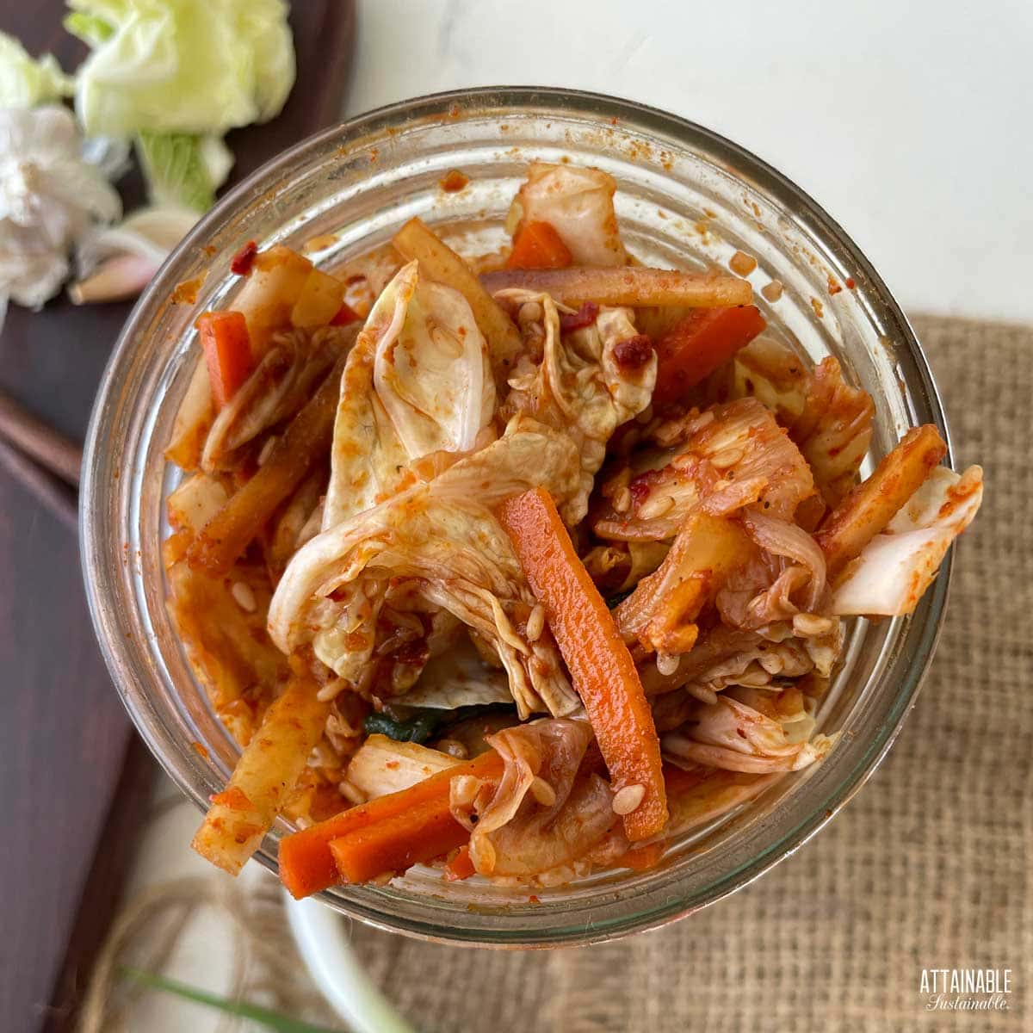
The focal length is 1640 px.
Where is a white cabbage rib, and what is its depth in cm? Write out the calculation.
Location: (436, 566)
Endpoints: (272, 634), (575, 489)
Apparent size = √((575 - 272)² + (634 - 489)²) = 336 px
Actual size ≈ 3.2 cm
Distance = focal length · actual size / apparent size = 1640 · 3.2 / 336 = 15.6 cm
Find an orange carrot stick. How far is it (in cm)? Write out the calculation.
Location: (592, 655)
Endpoints: (523, 494), (660, 828)
Apparent size = √((660 - 523)² + (828 - 494)²) = 361 px
Actual size ≈ 3.4 cm
Distance = focal length · actual size / apparent size = 1640 · 3.4 / 361 = 15.4 cm
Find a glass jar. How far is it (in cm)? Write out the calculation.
Location: (657, 224)
Endpoints: (391, 107), (670, 918)
Apparent size = √((670 - 391)² + (918 - 107)²) = 858 px
Actual size ≈ 9.4 cm
Distance = focal length · actual size / apparent size = 1640 · 9.4 / 858 = 18.0 cm
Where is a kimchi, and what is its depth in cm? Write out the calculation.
Location: (522, 547)
Endpoints: (170, 609), (975, 467)
Apparent size = √((975 - 170)² + (609 - 467)²) = 817 px
Actual size ≈ 8.1 cm
Distance = focal length · actual size / apparent size = 1640 · 8.1 / 817 = 16.3 cm
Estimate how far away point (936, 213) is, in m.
0.226
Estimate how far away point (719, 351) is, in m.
0.168
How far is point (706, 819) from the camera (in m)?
0.166
